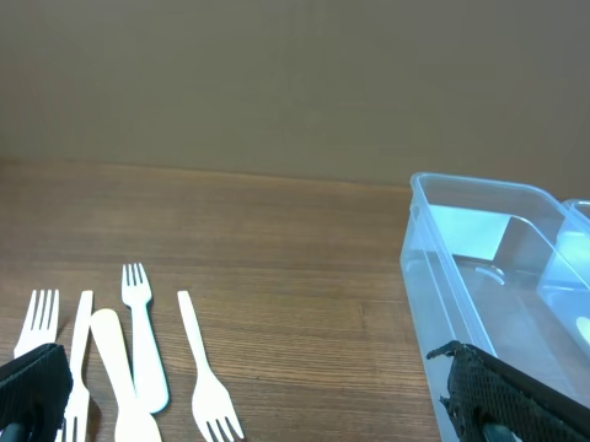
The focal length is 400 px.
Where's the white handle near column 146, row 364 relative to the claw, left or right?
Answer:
Left
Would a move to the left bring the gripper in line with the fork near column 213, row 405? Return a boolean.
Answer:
True
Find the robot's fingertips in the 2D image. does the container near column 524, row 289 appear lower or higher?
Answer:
Higher
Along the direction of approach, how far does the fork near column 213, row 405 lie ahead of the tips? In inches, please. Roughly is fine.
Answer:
5 inches
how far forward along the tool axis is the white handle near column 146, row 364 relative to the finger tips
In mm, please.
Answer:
146 millimetres
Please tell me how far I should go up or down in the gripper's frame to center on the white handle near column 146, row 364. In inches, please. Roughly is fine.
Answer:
6 inches down
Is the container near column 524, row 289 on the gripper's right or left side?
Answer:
Right
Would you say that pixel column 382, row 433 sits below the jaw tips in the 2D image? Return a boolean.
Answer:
True
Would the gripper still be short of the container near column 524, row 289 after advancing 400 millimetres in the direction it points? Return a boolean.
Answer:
False
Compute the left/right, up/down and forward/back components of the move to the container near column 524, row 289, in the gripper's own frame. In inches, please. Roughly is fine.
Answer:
11 inches right; 7 inches down; 10 inches forward
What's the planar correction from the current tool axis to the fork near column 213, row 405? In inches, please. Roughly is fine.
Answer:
1 inch left; 6 inches down
